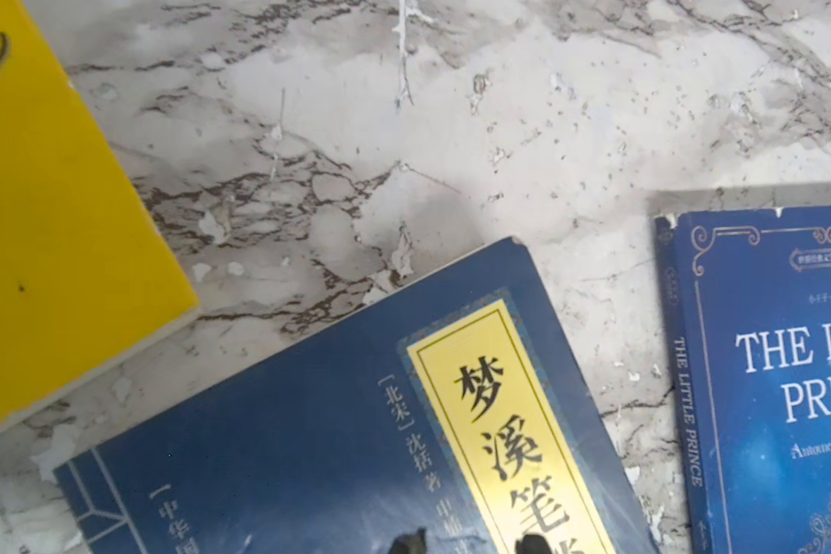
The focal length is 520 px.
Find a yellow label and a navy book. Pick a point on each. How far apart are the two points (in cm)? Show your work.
Yellow label: pixel (472, 364), depth ≈ 14.4 cm
Navy book: pixel (425, 419), depth ≈ 14.0 cm
Difference in the image plane ≈ 1.8 cm
Depth difference = 14.4 − 14.0 = 0.4 cm
Total distance = √(difference in the image plane² + depth difference²) = √(1.8² + 0.4²) = 1.8 cm
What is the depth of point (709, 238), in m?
0.188
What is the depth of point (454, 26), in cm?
18.1
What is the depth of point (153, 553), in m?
0.124
